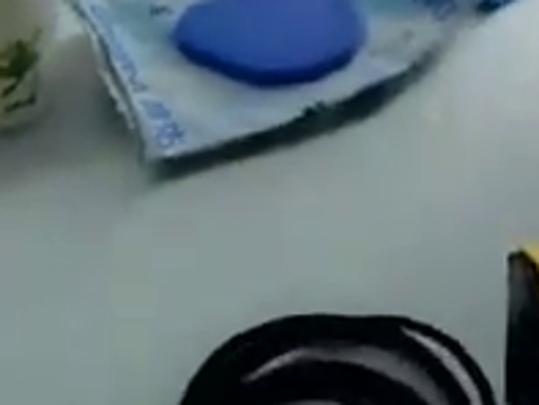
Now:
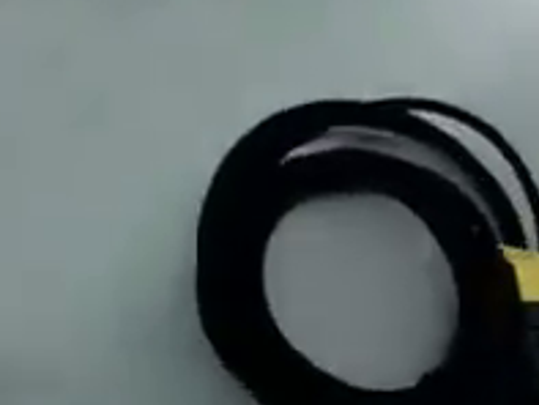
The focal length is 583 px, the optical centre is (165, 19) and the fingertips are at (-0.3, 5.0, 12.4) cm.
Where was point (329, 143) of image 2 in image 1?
[293, 355]
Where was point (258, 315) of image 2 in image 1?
out of view
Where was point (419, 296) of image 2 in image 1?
out of view
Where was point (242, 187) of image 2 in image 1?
out of view
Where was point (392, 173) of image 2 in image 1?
[352, 381]
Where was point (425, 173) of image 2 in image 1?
[384, 379]
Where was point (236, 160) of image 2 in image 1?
[205, 376]
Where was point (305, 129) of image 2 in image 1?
[270, 345]
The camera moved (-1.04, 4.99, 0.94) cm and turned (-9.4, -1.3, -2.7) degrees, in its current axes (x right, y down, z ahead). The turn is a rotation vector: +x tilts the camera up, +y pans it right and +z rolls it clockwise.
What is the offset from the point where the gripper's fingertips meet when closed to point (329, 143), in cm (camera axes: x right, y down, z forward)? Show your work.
Match in image 1: (293, 355)
Lens distortion: too large to triangulate
Depth ≈ 18.5 cm
Right of the camera ≈ 5.4 cm
Down from the camera ≈ 4.1 cm
Offset = (right, down, depth) - fingertips = (5.4, 4.1, 18.5) - (-0.3, 5.0, 12.4) = (5.7, -0.9, 6.1) cm
Between the fingers? no
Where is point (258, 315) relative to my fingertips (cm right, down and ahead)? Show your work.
Match in image 1: out of view, so can't triangulate
Depth ≈ 14.1 cm
Right of the camera ≈ 2.5 cm
Down from the camera ≈ 8.0 cm
Offset = (right, down, depth) - fingertips = (2.5, 8.0, 14.1) - (-0.3, 5.0, 12.4) = (2.8, 3.0, 1.7) cm
Between the fingers? no
